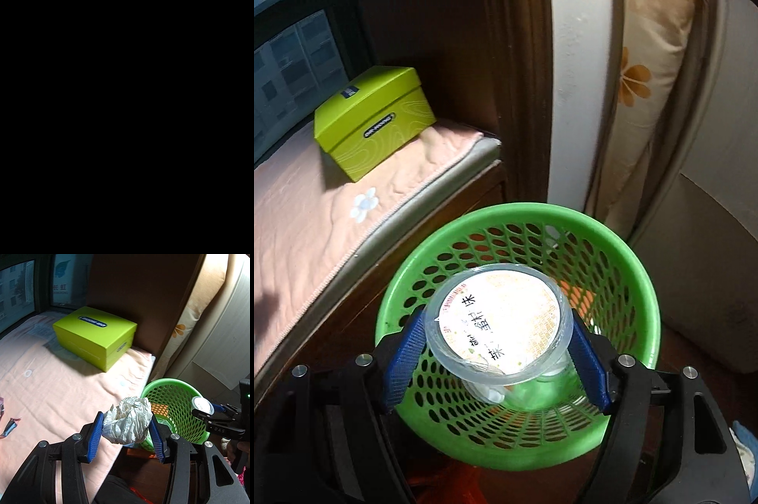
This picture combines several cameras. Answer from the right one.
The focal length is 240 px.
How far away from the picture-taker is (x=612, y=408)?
0.194ft

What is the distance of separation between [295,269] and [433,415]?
21.6cm

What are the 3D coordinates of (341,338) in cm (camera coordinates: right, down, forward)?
(-20.4, 10.9, 23.3)

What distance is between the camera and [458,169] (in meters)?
0.246

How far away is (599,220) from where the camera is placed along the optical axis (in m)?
0.745

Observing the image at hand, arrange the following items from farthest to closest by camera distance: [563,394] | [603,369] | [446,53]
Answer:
[563,394], [446,53], [603,369]

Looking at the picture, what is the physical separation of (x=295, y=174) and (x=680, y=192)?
73.2 cm

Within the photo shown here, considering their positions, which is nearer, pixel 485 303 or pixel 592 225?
pixel 485 303

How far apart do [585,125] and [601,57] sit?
16.1cm

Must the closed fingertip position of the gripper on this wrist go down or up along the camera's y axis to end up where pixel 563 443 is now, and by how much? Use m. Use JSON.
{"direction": "down", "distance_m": 0.110}

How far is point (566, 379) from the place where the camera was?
0.358 m

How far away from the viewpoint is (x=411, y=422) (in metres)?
0.152

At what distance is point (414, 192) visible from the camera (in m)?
0.225

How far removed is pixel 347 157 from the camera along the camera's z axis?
222 mm

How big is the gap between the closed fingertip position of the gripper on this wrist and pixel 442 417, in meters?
0.147

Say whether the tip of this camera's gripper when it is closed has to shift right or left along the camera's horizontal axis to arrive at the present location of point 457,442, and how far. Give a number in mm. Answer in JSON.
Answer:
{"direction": "left", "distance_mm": 32}

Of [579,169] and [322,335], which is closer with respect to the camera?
[322,335]

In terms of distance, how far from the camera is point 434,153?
24.6cm

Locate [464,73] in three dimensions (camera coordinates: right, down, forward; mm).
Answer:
(-45, -200, 212)

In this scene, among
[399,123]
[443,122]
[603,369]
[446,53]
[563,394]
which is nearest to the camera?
[603,369]

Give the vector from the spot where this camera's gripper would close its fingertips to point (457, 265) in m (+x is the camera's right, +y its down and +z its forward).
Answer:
(-0.057, -0.018, 0.177)

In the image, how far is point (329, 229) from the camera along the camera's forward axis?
0.212m

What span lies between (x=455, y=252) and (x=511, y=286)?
0.187m

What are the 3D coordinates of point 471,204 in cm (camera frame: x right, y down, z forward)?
(-4.4, -6.1, 30.2)

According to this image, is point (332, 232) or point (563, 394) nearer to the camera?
point (332, 232)

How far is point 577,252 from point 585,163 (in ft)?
1.288

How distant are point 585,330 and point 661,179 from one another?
0.686 m
